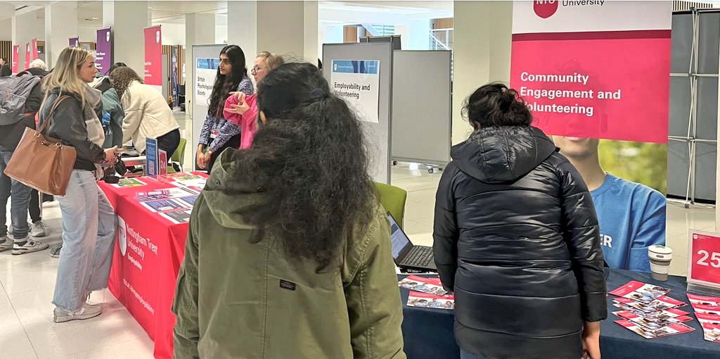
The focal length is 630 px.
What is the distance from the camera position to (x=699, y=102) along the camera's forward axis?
7.31 meters

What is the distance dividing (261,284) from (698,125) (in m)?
7.38

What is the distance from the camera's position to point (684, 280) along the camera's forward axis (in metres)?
2.73

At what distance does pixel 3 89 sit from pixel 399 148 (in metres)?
5.74

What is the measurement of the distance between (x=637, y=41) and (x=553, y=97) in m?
0.45

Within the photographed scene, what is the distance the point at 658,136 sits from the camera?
284 cm

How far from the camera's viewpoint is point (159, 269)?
328 cm

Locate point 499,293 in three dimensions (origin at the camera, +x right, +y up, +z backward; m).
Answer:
(0.44, -0.36, -1.98)

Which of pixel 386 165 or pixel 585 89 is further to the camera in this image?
pixel 386 165

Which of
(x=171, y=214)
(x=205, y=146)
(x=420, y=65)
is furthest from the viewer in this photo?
(x=420, y=65)

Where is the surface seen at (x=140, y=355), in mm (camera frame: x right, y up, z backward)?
(-1148, -916, -3301)

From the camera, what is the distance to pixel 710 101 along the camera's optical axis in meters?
7.23

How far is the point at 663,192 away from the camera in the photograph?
294cm

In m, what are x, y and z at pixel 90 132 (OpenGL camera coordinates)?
(-1.53, 0.27, -3.59)

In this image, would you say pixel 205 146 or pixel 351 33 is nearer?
pixel 205 146

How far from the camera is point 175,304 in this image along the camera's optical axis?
4.91 feet

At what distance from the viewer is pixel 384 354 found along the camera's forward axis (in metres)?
1.36

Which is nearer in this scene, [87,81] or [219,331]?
[219,331]

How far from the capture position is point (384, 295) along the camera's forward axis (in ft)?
4.40

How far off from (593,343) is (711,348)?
1.25 ft

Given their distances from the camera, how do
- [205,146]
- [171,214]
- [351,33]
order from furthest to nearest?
[351,33] > [205,146] > [171,214]

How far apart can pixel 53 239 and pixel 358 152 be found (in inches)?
201

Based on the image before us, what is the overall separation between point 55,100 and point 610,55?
287 centimetres
